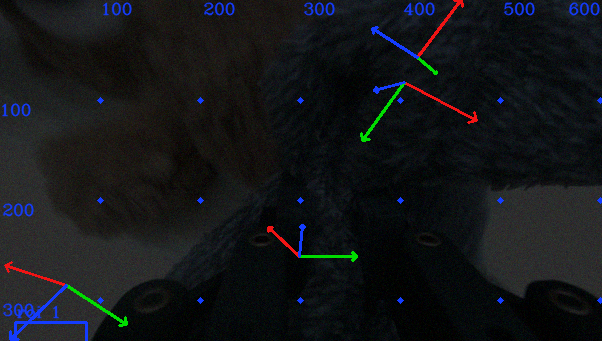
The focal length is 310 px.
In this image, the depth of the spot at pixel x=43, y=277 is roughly 14.8 centimeters.
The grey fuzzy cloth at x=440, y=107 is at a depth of 7.3 centimeters.
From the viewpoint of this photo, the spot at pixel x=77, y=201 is 13.5 centimeters away.
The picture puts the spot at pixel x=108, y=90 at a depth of 17.4 centimeters.
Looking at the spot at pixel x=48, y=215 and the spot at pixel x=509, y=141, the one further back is the spot at pixel x=48, y=215.
